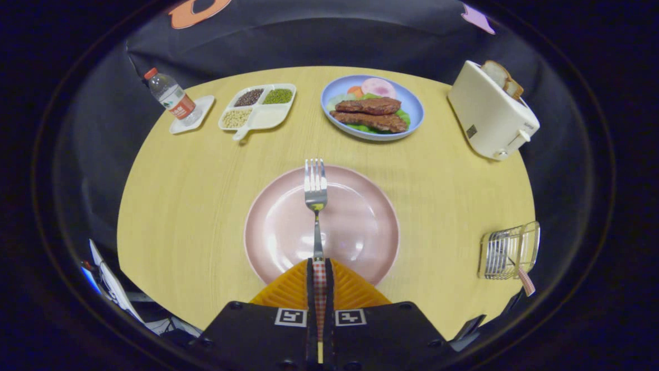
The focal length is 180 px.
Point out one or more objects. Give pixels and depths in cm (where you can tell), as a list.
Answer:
- pink plate (275, 231): 23.1 cm
- checked handle (526, 281)
- wire cutlery holder (509, 252)
- round wooden table (186, 203): 25.1 cm
- fork (316, 195): 17.0 cm
- white toaster (491, 117)

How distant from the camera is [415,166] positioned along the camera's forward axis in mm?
282

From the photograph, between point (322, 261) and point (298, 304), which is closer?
point (298, 304)

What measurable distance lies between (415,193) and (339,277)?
0.682ft

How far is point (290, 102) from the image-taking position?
1.069 ft

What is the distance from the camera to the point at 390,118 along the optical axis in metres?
0.279

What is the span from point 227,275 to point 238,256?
0.043 metres

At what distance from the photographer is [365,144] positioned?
30.0 cm

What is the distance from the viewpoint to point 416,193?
0.261 metres

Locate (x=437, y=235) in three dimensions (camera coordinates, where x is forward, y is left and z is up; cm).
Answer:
(23.3, -16.7, -8.8)

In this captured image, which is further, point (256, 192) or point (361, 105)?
point (361, 105)

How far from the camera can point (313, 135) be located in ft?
1.010

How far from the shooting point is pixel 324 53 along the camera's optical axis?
0.437 m

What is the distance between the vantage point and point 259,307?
0.063 metres

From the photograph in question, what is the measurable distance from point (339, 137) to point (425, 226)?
220mm

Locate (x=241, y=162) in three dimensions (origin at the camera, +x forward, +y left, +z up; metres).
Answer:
(0.285, 0.152, 0.046)

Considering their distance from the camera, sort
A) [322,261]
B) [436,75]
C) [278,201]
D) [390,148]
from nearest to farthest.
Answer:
[322,261] → [278,201] → [390,148] → [436,75]

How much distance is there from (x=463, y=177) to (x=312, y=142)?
0.966ft
